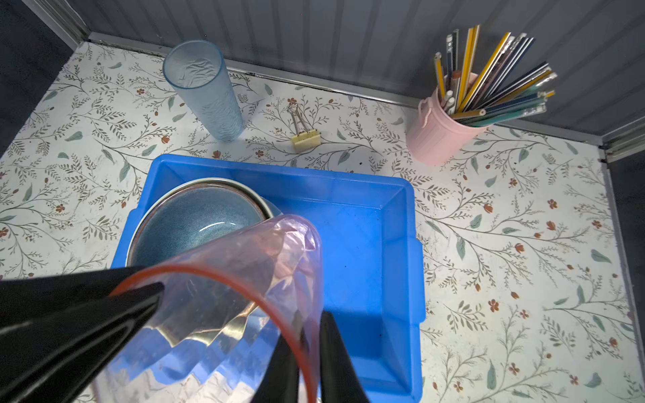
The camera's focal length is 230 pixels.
closest to cam between the binder clip and the blue tumbler?
Answer:
The blue tumbler
Could you tell me the width of the blue tumbler? Roughly is fine.
Answer:
Roughly 74 millimetres
Length of the straight line joining the binder clip near (304, 138) and the bright-blue plastic bin near (367, 227)? Roughly is fine.
Answer:
Roughly 193 millimetres
